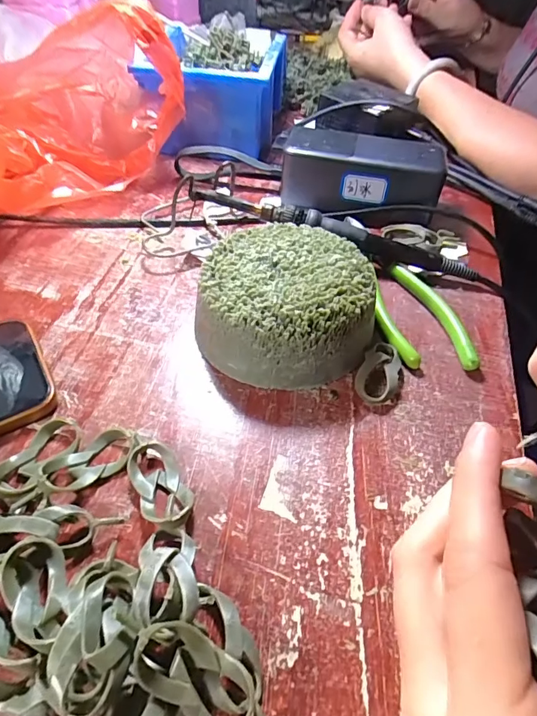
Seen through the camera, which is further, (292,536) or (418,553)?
(292,536)

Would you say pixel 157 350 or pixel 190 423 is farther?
pixel 157 350

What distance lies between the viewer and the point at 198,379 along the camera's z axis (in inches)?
10.01

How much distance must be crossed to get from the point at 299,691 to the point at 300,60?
24.83 inches

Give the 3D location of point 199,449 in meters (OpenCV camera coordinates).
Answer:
(-0.035, 0.046, 0.224)

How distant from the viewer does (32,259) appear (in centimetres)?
31.9

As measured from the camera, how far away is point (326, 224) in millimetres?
311

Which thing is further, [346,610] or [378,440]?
[378,440]

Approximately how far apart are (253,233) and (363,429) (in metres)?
0.136

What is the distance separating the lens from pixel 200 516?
0.201 m

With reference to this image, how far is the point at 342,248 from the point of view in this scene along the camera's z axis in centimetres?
26.5

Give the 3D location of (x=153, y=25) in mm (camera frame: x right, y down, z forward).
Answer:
(-83, -240, 316)

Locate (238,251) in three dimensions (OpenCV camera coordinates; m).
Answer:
(-0.018, -0.063, 0.261)

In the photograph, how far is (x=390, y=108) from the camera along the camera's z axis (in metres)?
0.408

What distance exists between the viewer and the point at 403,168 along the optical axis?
0.336 meters

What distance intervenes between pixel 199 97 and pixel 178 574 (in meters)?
0.380

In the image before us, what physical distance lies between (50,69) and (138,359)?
0.285m

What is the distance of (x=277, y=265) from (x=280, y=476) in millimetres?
116

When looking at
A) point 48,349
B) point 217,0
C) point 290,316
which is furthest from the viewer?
point 217,0

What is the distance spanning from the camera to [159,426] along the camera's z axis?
232 millimetres

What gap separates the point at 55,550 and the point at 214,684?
8.0cm

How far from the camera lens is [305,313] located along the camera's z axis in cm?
22.9

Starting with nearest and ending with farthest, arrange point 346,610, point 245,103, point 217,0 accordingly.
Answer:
point 346,610 < point 245,103 < point 217,0
